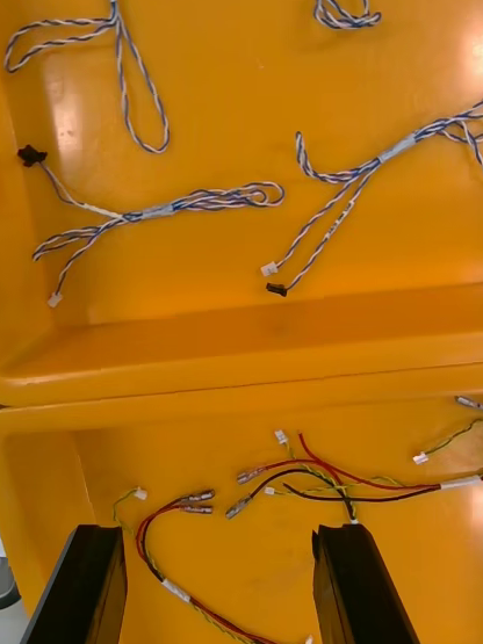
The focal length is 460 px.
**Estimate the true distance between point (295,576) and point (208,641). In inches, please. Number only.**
4

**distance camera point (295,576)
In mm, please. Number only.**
318

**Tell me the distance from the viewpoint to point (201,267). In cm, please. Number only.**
26

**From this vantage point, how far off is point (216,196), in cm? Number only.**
24

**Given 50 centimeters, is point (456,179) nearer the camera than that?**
Yes

